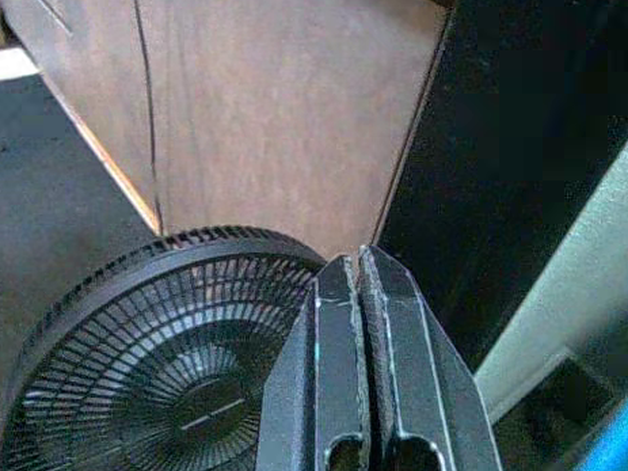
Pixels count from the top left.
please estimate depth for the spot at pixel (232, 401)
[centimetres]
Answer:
46.3 centimetres.
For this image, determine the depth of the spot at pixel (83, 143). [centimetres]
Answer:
131.3 centimetres.
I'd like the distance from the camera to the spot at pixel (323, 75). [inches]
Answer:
21.4 inches.
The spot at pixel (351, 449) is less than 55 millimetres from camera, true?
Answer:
No.
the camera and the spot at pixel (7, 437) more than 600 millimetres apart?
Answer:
No.
